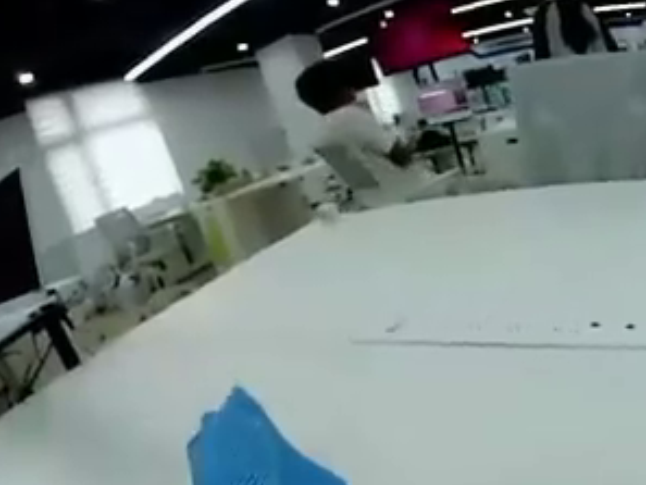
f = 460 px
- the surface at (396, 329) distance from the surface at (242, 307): 28.6 centimetres.
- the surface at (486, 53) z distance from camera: 534.3 centimetres.
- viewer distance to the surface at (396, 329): 44.6 centimetres.
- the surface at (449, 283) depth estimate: 52.1 centimetres.
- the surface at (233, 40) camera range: 548.4 centimetres.
